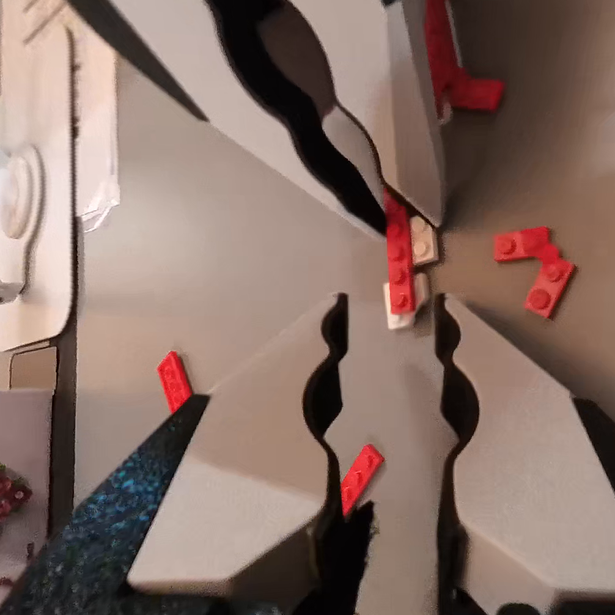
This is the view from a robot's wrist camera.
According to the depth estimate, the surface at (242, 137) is 15.5 cm from the camera.
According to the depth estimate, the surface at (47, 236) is 39.7 cm from the camera.
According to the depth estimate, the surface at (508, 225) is 14.1 cm from the camera.
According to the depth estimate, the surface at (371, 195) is 16.4 cm from the camera.
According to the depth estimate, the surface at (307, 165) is 15.0 cm from the camera.
